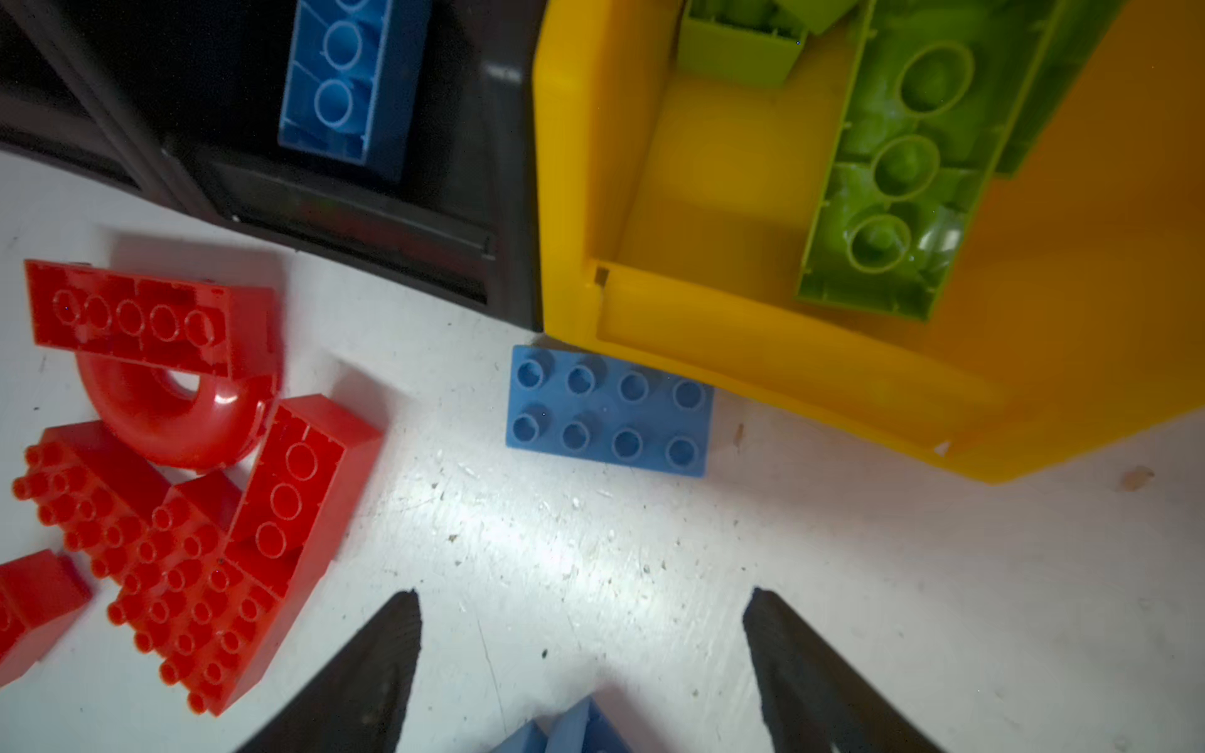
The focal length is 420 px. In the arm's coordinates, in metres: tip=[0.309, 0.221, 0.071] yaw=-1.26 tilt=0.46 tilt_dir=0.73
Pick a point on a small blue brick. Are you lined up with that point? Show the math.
Small blue brick: at (600, 409)
Where the gripper would land: (613, 516)
Error right in the image: about -0.002 m
Error up in the image: about 0.039 m
Image right, in the arm's axes = (cos(yaw), sin(yaw)) = (cos(-1.26), sin(-1.26)) = (0.306, -0.952)
Image up, in the arm's axes = (-sin(yaw), cos(yaw)) = (0.952, 0.306)
Move = error right * image right + error up * image up = -0.002 * (0.306, -0.952) + 0.039 * (0.952, 0.306) = (0.037, 0.014) m
Target = tip + move = (0.309, 0.221) + (0.037, 0.014) = (0.346, 0.235) m
Length of the move = sqrt(0.037^2 + 0.014^2) = 0.040 m
Lined up (within 0.02 m)? 0.040 >= 0.02, so no
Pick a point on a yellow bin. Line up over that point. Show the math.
Yellow bin: at (742, 152)
Where the gripper would land: (613, 516)
Error right in the image: about 0.041 m
Error up in the image: about 0.114 m
Image right, in the arm's axes = (cos(yaw), sin(yaw)) = (cos(-1.26), sin(-1.26)) = (0.306, -0.952)
Image up, in the arm's axes = (-sin(yaw), cos(yaw)) = (0.952, 0.306)
Move = error right * image right + error up * image up = 0.041 * (0.306, -0.952) + 0.114 * (0.952, 0.306) = (0.121, -0.004) m
Target = tip + move = (0.309, 0.221) + (0.121, -0.004) = (0.430, 0.217) m
Length of the move = sqrt(0.121^2 + (-0.004)^2) = 0.121 m
Lined up already (within 0.02 m)? 0.121 >= 0.02, so no
